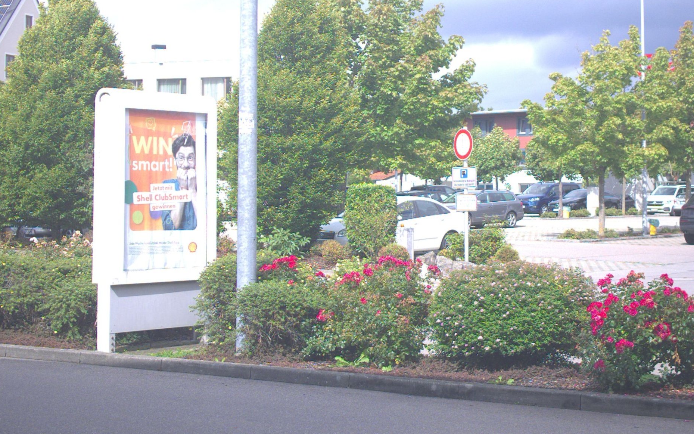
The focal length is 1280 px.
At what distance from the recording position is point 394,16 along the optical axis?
3053 cm

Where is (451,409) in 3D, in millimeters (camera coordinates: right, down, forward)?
(778, 1417, 9503)

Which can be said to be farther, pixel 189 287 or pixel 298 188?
pixel 298 188

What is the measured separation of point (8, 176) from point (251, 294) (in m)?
22.8

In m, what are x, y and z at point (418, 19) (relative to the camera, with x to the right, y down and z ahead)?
(1.84, -5.05, 32.87)

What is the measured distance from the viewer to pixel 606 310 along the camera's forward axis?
9.36 m

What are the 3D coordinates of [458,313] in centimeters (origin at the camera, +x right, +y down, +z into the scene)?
(90, 77, 1036)

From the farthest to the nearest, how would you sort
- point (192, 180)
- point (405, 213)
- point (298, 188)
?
point (298, 188)
point (405, 213)
point (192, 180)

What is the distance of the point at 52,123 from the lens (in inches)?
1264

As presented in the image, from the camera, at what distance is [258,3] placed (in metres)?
12.1

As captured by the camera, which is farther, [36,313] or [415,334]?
[36,313]

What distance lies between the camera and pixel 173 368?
1146cm

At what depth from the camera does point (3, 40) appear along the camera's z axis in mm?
77658

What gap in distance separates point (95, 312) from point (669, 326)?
6.59 m

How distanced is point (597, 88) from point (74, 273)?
2684 cm

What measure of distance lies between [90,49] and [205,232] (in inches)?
802

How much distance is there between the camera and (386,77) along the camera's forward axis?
2928 centimetres

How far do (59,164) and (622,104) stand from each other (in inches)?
650

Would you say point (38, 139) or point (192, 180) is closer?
point (192, 180)

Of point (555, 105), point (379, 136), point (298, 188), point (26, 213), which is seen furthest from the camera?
point (555, 105)

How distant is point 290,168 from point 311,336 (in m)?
14.8

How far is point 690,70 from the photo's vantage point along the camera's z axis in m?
42.2

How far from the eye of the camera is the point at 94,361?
12.0m
